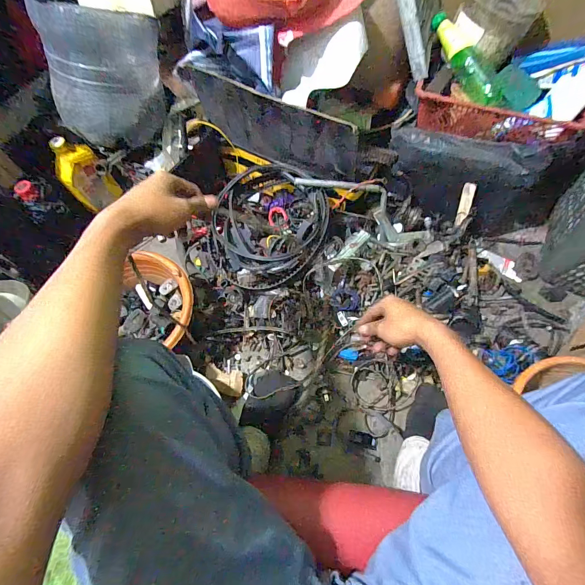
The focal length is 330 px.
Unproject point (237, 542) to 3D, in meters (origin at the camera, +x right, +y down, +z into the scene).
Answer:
(-0.058, 0.261, 0.348)

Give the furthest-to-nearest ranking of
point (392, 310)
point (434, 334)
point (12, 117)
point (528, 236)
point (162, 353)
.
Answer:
point (528, 236) → point (12, 117) → point (392, 310) → point (434, 334) → point (162, 353)

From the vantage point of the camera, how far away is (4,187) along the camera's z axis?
0.810m

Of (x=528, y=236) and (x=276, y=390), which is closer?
(x=276, y=390)

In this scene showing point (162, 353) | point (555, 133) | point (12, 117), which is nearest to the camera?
point (162, 353)

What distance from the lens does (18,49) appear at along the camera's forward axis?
70.7 centimetres

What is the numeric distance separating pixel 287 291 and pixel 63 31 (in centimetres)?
67.7

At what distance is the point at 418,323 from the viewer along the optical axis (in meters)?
0.438

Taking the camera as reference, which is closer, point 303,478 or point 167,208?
point 167,208

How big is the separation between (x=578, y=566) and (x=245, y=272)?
67.2 centimetres

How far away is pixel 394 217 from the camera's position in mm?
857

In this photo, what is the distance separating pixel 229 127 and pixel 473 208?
610 millimetres

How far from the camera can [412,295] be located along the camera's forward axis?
77.0cm

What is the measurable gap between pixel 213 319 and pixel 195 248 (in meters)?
0.209

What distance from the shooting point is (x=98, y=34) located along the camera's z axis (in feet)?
2.247

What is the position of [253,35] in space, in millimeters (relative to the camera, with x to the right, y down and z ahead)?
(-68, -449, 581)

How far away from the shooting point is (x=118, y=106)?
762mm

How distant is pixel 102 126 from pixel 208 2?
359 mm

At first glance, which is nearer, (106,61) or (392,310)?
(392,310)

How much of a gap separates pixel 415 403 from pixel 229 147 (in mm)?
754

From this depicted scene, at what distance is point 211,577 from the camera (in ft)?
1.073

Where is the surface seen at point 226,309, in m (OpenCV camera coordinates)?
(-0.162, 0.041, 0.812)

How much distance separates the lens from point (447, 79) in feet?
2.267
